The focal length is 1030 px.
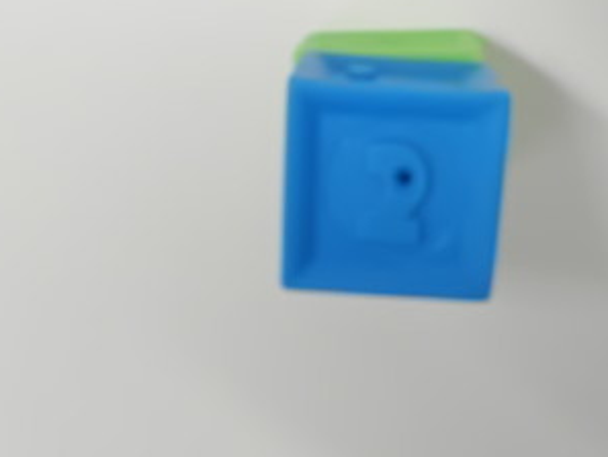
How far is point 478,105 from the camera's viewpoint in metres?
0.244

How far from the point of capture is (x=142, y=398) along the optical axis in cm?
38.7

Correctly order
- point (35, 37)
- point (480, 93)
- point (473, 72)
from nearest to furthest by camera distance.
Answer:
point (480, 93)
point (473, 72)
point (35, 37)

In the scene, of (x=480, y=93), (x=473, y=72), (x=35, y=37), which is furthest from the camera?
(x=35, y=37)

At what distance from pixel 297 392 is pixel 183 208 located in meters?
0.079

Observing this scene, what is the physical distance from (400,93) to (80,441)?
8.40 inches

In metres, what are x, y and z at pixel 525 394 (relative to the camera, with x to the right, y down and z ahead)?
(0.081, 0.061, 0.372)

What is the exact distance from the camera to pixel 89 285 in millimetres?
377

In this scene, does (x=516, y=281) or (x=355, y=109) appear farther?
(x=516, y=281)

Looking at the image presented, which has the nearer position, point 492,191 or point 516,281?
point 492,191

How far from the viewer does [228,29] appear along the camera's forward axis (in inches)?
13.64

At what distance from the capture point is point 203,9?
34.6 cm

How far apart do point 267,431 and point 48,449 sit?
0.267 ft

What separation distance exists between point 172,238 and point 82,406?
74 millimetres

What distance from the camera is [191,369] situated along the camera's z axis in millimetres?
382

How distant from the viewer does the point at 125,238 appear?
371 millimetres

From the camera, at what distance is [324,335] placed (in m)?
0.374

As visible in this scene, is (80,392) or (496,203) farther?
(80,392)

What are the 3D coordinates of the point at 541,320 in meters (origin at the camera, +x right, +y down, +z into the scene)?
(0.085, 0.033, 0.364)

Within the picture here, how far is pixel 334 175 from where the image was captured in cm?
25.1

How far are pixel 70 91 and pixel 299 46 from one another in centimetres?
8.3

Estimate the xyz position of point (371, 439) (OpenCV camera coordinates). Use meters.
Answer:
(0.025, 0.078, 0.383)

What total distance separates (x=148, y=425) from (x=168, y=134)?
11.0cm
